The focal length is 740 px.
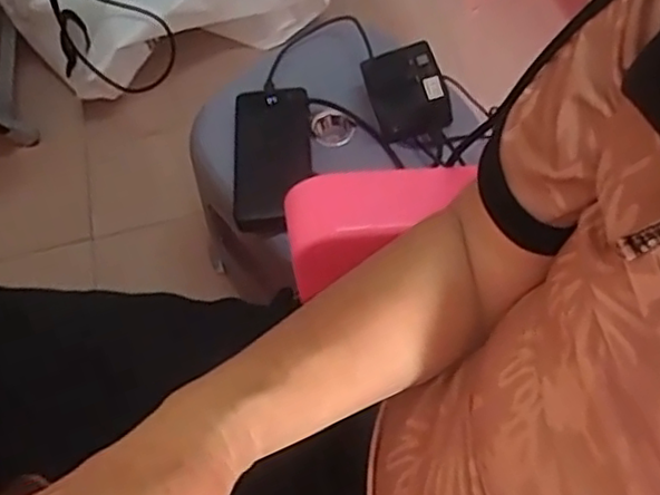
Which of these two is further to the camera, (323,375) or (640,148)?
(323,375)

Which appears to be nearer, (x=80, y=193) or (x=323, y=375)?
(x=323, y=375)

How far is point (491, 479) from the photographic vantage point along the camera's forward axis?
0.327 metres

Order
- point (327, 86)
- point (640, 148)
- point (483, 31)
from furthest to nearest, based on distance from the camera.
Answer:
point (483, 31)
point (327, 86)
point (640, 148)

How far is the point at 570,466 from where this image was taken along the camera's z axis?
11.64 inches

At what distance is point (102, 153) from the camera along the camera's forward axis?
3.694ft

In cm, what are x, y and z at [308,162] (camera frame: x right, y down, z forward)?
(-2.1, -8.4, 72.8)

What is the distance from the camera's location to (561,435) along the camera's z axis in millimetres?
303

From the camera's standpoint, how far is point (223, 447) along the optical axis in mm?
284

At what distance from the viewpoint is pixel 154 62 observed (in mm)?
1104

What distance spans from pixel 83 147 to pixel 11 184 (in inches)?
4.56

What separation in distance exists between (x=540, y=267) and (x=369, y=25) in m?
0.909

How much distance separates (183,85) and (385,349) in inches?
35.35

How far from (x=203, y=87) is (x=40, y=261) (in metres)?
0.368

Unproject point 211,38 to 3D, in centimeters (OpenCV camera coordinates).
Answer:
(-18.5, -32.7, 116.2)

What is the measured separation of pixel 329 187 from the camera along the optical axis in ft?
1.545

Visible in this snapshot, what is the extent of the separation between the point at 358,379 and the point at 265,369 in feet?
0.179

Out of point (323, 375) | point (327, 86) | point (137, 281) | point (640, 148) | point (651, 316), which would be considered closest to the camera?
point (651, 316)

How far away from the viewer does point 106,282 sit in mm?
1047

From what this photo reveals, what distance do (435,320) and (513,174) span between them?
3.46 inches

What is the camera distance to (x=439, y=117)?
2.271 ft

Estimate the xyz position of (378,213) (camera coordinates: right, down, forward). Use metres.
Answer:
(0.031, -0.022, 0.465)

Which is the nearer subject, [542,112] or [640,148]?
[640,148]
